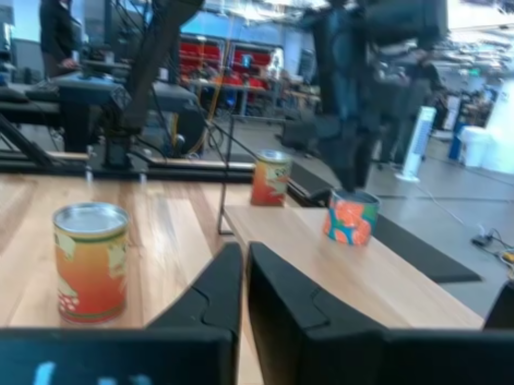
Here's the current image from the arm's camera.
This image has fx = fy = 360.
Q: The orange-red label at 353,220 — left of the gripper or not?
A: no
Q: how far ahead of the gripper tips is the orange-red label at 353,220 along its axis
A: 32.0 cm
